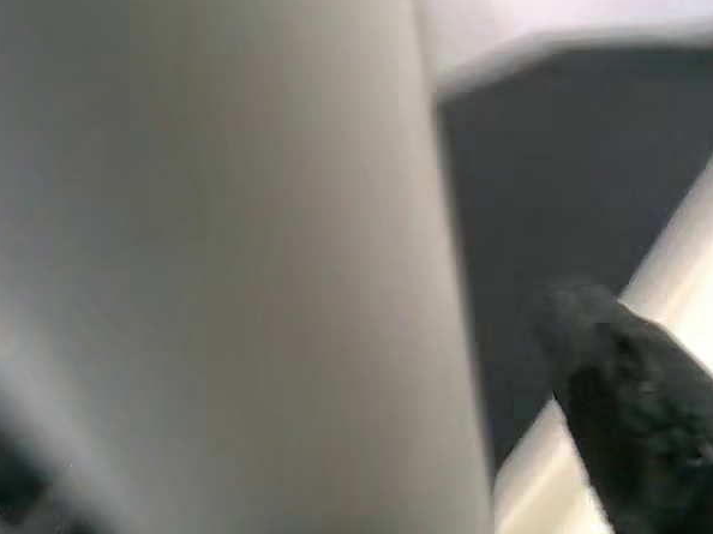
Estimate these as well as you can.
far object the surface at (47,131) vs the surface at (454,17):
The surface at (454,17)
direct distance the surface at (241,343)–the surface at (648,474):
0.06 m
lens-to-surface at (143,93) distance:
0.08 m
